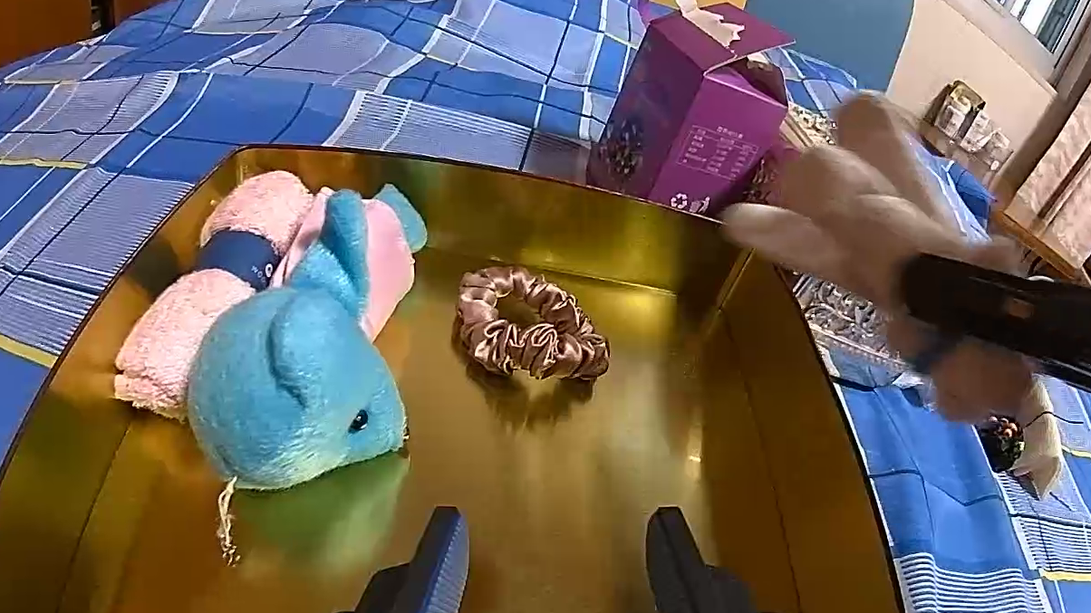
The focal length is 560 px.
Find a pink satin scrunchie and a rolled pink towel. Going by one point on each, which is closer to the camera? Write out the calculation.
Pink satin scrunchie: pixel (533, 326), depth ≈ 24.2 cm
Rolled pink towel: pixel (207, 285), depth ≈ 17.6 cm
Depths: 17.6 < 24.2
Closer: rolled pink towel
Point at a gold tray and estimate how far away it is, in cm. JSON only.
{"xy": [759, 376], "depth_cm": 25.5}
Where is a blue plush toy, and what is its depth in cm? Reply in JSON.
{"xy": [297, 376], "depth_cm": 13.6}
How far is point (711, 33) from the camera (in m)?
0.260
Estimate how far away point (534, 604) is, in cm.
17.6
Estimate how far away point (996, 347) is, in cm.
11.6
